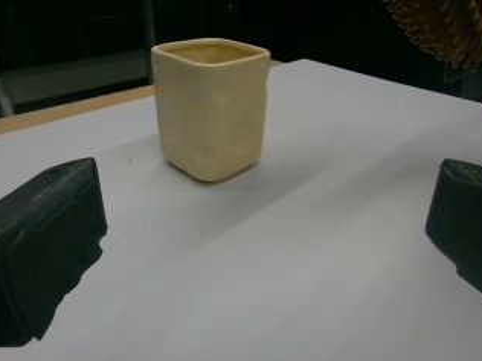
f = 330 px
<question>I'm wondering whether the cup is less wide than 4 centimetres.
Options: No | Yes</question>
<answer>No</answer>
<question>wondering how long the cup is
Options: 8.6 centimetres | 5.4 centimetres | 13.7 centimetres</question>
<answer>13.7 centimetres</answer>
